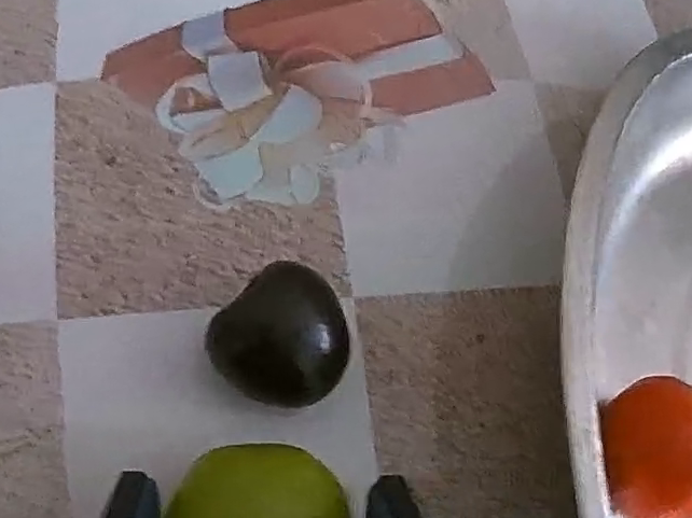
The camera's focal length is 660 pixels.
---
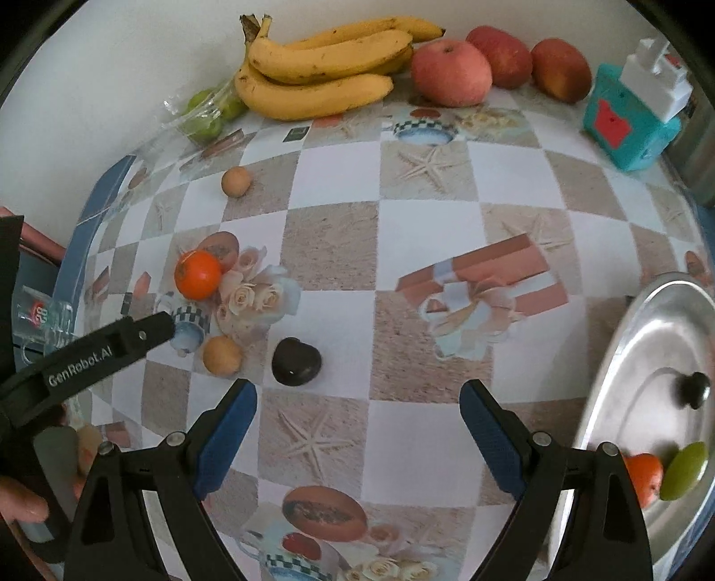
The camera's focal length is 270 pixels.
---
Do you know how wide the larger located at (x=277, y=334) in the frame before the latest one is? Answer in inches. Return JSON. {"answer_in": 1.1}
